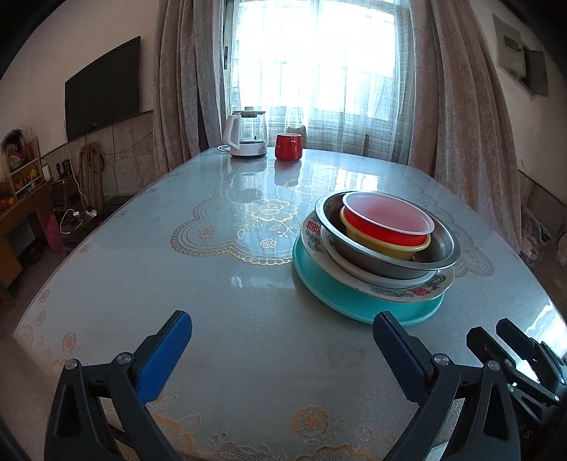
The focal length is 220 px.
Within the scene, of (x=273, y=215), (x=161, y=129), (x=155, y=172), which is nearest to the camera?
(x=273, y=215)

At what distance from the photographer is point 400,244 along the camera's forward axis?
7.22 inches

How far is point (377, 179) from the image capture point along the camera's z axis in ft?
1.92

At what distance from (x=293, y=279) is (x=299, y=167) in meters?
0.47

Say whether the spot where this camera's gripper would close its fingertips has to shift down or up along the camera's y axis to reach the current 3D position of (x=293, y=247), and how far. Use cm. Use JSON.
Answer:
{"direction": "up", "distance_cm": 3.5}

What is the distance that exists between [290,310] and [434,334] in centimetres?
15.7

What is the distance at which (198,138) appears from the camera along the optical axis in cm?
100.2

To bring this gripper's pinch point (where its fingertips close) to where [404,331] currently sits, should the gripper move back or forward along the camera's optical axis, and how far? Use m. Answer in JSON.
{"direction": "back", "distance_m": 0.050}

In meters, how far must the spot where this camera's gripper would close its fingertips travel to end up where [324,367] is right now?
0.08

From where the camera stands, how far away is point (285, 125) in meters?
1.03

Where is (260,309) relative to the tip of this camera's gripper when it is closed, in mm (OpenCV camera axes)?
(-21, 25, 75)

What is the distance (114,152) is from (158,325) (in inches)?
67.70

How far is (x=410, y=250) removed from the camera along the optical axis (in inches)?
7.13

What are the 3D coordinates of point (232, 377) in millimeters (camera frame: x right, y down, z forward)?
(-39, 103, 147)

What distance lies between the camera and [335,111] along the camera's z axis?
3.107 ft

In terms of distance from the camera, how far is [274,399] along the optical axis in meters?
0.13

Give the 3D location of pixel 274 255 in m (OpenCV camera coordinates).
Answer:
(-0.011, 0.010, 0.275)

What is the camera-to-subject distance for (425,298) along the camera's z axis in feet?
0.52

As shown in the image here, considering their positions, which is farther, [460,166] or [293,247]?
[460,166]

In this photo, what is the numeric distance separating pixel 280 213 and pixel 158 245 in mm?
204

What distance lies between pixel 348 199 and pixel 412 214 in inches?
3.17

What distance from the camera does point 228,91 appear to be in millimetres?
916

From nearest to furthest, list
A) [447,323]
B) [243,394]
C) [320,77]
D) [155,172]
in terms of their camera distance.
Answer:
[243,394] → [447,323] → [320,77] → [155,172]

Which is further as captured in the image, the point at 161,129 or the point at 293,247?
the point at 161,129

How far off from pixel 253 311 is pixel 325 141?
1088 millimetres

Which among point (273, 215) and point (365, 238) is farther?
point (273, 215)

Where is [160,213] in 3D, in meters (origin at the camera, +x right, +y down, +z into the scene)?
(-0.231, -0.065, 0.362)
